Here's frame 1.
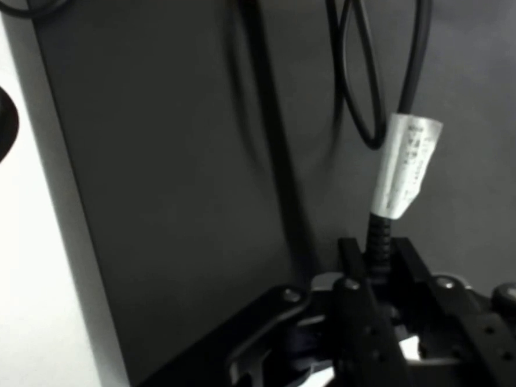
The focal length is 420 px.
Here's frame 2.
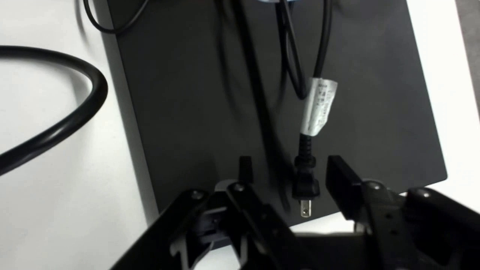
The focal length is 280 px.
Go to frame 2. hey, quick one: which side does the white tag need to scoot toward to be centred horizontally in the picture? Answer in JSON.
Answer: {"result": "left"}
